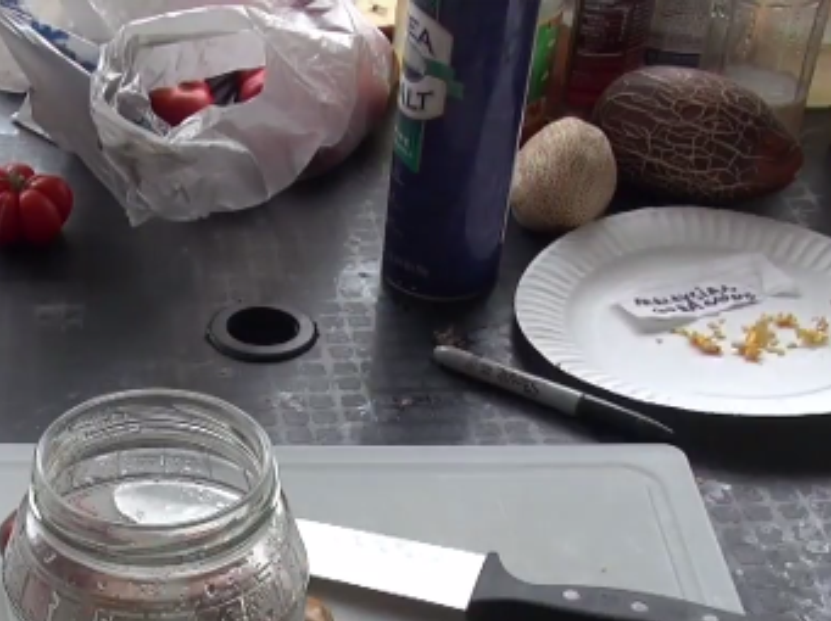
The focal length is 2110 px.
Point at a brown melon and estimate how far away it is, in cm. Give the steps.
Pixel: (695, 137)
Opposite edges: (593, 108), (798, 166)
Span in pixels = √((798 − 593)² + (166 − 108)²) = 213 px
Physical span ≈ 8.9 cm
Depth = focal length × physical span / span in pixels = 2110 × 8.9 / 213 = 88.2 cm
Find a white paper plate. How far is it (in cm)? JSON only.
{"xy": [729, 383], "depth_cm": 78.6}
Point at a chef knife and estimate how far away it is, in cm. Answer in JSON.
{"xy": [564, 607], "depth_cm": 64.1}
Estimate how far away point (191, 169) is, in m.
0.879
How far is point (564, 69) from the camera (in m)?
0.941
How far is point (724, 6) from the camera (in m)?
0.918
